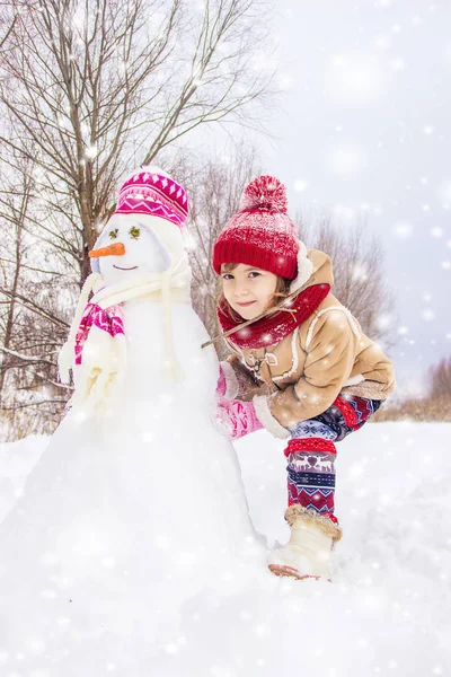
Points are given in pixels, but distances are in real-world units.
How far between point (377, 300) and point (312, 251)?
12.6 meters

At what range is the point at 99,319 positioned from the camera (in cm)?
170

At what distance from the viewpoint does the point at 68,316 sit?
7422mm

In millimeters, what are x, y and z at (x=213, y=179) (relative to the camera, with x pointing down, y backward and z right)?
(-2655, -8016, -198)

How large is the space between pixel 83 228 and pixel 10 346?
300 cm

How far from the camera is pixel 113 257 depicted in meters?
1.87

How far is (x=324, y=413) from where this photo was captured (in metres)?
1.99

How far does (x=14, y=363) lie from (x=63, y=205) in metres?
2.15

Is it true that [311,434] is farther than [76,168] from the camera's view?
No

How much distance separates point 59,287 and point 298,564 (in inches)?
229

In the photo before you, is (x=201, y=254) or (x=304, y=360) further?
(x=201, y=254)

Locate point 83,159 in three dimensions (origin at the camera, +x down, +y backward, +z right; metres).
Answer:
(-1.98, -5.30, -1.57)

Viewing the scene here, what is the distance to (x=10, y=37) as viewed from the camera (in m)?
4.82

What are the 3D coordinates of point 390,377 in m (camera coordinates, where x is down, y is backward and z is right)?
(0.17, -2.15, 0.74)

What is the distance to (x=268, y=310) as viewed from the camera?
1.85 m

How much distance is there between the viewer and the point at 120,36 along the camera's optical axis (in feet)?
16.8

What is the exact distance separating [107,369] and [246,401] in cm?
78

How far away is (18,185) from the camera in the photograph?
6105 mm

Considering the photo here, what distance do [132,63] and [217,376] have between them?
479 cm

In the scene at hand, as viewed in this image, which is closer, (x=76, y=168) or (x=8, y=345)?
(x=76, y=168)

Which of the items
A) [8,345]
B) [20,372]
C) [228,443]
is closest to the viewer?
[228,443]

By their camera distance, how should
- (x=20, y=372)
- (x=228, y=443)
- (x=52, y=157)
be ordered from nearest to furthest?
(x=228, y=443) < (x=52, y=157) < (x=20, y=372)

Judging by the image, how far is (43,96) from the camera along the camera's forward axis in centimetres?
506
